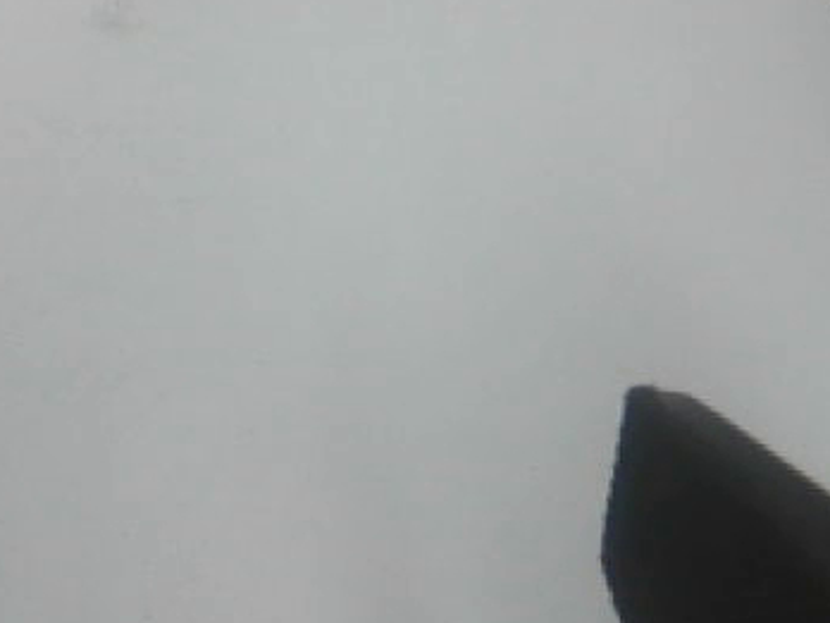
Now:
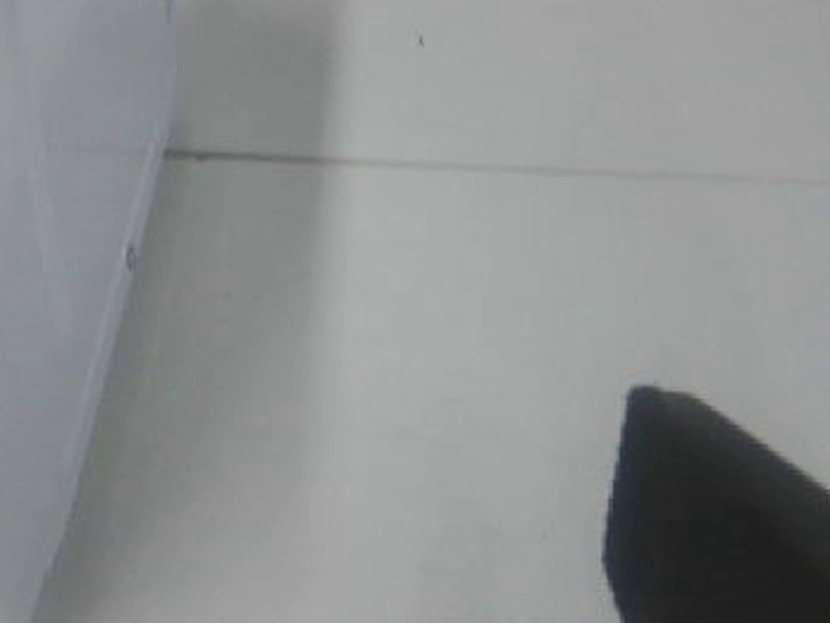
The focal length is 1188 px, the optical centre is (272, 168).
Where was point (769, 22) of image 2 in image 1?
out of view
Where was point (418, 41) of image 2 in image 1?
out of view
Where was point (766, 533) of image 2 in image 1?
on the gripper
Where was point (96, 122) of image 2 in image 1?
out of view
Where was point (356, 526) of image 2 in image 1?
out of view
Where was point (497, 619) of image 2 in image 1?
out of view
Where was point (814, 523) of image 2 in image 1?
on the gripper
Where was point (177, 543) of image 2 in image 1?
out of view
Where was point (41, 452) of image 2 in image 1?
out of view
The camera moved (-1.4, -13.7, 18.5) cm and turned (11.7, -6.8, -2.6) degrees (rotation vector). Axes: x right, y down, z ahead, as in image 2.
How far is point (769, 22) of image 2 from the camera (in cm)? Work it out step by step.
Same point in image 1: out of view, so can't triangulate
Depth by eye ≈ 60.1 cm
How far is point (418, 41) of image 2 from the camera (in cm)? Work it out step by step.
Same point in image 1: out of view, so can't triangulate
Depth by eye ≈ 59.5 cm
